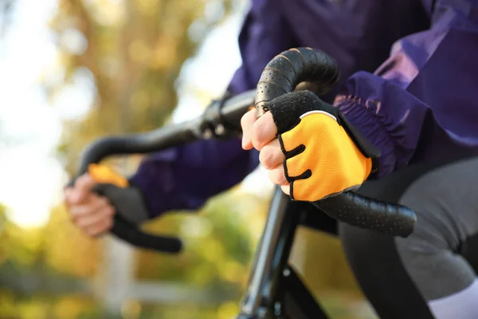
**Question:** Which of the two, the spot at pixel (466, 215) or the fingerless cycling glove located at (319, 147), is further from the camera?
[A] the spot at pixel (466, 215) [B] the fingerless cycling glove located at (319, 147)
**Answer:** [A]

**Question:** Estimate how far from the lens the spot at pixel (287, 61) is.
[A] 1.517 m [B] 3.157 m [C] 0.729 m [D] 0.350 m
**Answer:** [C]

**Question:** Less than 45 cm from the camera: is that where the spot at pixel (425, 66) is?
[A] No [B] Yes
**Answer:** [A]

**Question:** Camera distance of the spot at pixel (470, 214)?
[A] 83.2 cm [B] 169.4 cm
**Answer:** [A]

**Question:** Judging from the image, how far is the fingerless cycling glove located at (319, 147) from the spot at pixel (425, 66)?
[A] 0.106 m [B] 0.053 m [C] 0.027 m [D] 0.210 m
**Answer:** [D]

